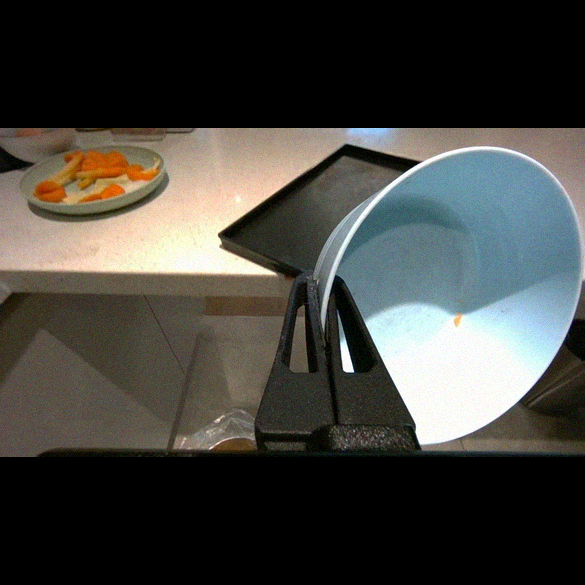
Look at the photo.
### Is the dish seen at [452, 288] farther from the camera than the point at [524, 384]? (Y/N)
Y

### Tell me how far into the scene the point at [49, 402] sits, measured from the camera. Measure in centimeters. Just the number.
43.7

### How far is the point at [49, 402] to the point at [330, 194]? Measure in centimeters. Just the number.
52.0

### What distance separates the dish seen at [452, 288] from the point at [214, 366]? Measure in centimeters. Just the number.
104.9

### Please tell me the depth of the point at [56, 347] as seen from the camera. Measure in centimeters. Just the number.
45.1

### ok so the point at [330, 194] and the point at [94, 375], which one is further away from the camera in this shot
point at [94, 375]

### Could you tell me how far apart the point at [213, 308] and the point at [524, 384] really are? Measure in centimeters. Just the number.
125.3

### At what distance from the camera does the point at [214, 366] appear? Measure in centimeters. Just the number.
114.8

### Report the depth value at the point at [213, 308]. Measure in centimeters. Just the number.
133.8

